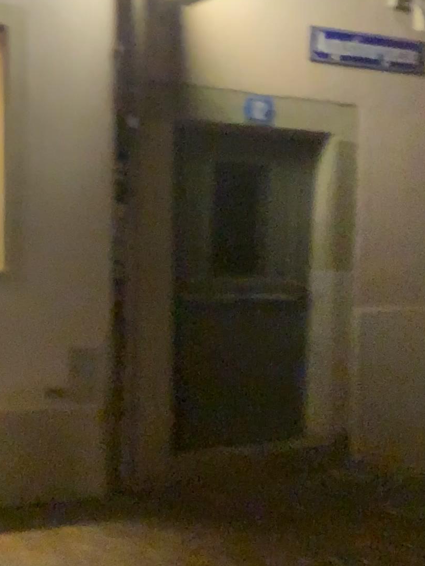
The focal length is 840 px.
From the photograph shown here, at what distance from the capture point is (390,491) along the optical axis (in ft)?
15.6

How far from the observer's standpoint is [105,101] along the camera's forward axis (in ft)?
14.9

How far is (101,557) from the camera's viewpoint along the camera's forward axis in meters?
3.69

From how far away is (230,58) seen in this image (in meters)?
4.89

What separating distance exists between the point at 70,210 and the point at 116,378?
0.97m

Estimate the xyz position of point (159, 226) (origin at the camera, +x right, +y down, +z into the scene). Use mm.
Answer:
(-300, -324, 4798)

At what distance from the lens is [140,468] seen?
15.7 ft

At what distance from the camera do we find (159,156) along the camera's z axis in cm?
476

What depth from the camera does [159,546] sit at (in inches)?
152

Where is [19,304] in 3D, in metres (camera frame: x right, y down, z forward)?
(-1.01, 0.11, 4.35)

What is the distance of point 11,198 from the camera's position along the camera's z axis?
429cm

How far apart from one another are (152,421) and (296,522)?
3.41 feet

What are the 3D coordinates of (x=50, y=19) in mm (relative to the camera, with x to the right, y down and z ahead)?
(-850, -1388, 4358)

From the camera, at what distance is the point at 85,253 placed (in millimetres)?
4517
